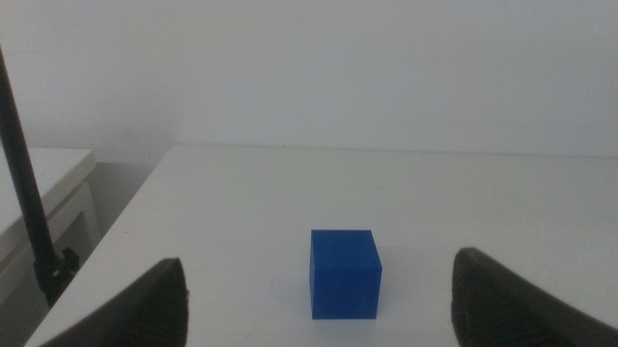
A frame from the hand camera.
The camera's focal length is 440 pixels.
[request] How much distance lies between the black pole located at (23,183) and the surface at (83,112), point to point? In cm, please.
[reply] I get 23.1 cm.
[request] How much distance lies between the surface at (85,153) and the surface at (138,319), point to point? In cm, please.
[reply] I get 60.6 cm.
[request] How much distance lies between the surface at (307,287) and the surface at (392,267), point to point? In cm, please.
[reply] I get 8.4 cm.
[request] How much distance lies between the surface at (436,196) and the surface at (69,233), point to point? In cm, please.
[reply] I get 50.1 cm.
[request] Is the distance from the camera to the surface at (436,196) greater than the distance to the black pole located at (23,183)? True or false?
[reply] true
[request] Checking: how far is the surface at (83,112) from my camera right now? In cm, please.
[reply] 64.1 cm, roughly.
[request] depth of the surface at (69,233)
In cm, please.
[reply] 61.3 cm, roughly.
